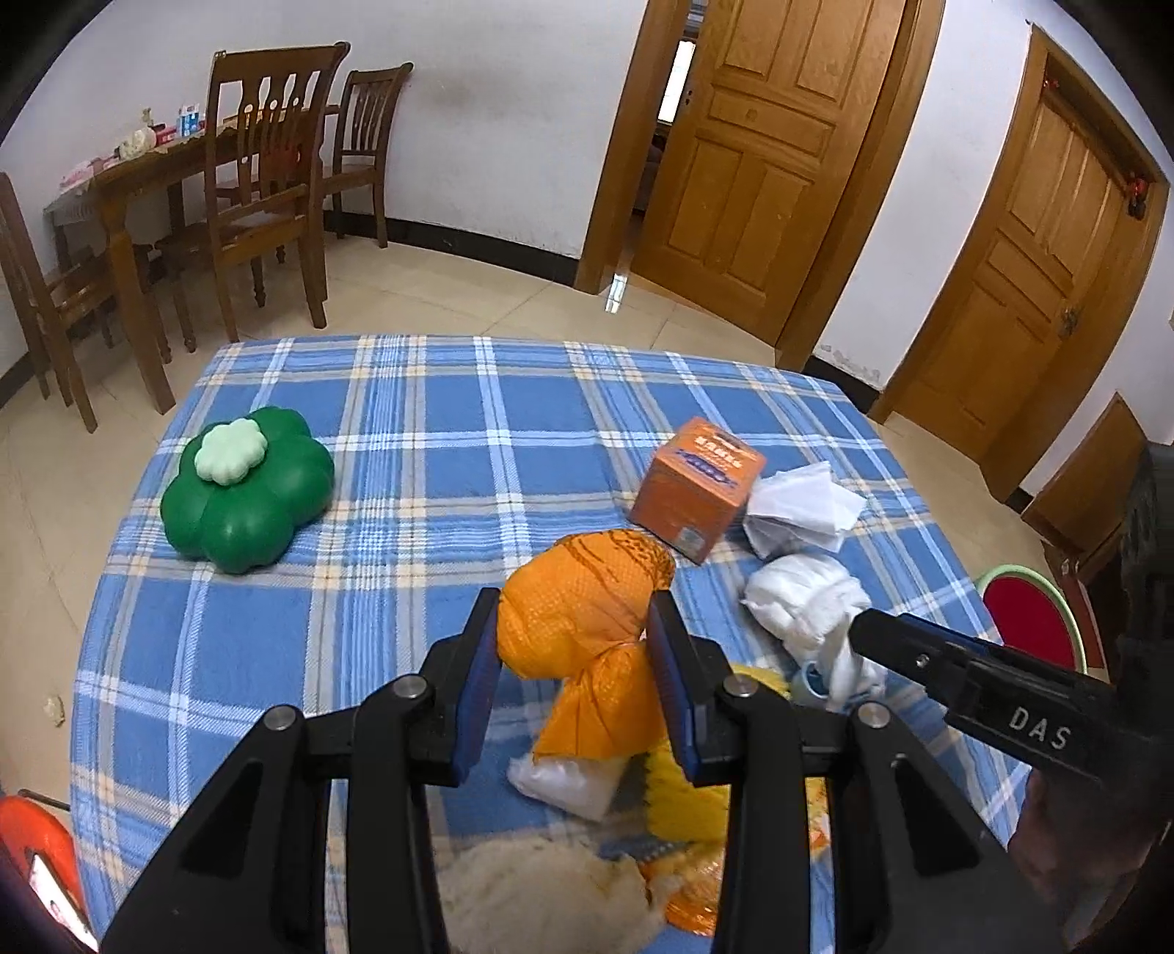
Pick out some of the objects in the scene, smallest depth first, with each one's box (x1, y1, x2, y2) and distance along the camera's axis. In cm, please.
- yellow sponge: [645, 664, 789, 842], 11.0 cm
- green flower-shaped object: [160, 407, 334, 574], 15.4 cm
- white cloth: [742, 553, 886, 710], 17.3 cm
- orange cardboard box: [630, 418, 765, 564], 19.2 cm
- crumpled white paper: [743, 461, 867, 559], 20.4 cm

